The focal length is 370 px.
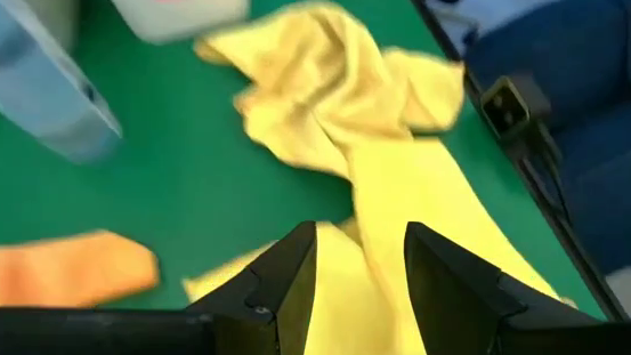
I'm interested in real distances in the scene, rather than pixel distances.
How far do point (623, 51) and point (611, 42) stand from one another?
0.83 inches

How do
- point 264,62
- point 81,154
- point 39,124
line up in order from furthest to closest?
1. point 264,62
2. point 81,154
3. point 39,124

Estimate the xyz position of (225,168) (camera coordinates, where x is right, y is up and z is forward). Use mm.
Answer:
(-79, 8, 323)

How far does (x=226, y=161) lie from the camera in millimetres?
326

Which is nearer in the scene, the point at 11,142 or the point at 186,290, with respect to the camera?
the point at 186,290

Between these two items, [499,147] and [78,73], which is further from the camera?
[499,147]

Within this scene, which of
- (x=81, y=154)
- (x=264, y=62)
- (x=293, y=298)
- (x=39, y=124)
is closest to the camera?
(x=293, y=298)

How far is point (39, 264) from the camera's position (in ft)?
0.734

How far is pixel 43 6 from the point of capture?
12.95 inches

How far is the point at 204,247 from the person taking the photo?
296mm

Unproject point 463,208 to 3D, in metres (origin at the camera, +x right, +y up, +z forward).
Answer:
(0.123, -0.025, 0.306)

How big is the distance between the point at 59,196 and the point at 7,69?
0.123 metres

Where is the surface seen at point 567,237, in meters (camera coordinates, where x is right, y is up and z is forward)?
(0.222, -0.053, 0.322)

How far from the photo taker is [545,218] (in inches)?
12.88

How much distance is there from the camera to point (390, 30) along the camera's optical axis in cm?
40.1

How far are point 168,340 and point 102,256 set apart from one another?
25.3 cm

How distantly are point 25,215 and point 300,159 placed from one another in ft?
0.739

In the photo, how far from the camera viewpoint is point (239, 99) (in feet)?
1.108

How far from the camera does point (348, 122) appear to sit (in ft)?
1.038

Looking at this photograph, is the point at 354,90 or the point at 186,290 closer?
the point at 186,290

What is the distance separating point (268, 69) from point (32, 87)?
0.183 meters

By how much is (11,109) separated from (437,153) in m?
0.316

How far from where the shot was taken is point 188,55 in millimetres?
369
